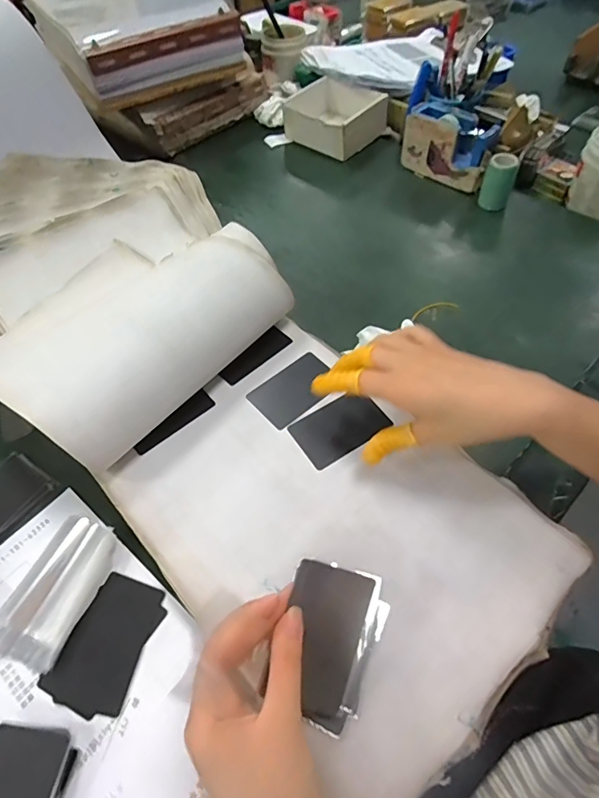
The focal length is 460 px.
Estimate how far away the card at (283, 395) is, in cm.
45.4
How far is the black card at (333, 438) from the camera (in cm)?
42.6
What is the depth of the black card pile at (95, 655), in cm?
36.5
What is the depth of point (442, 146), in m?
0.66
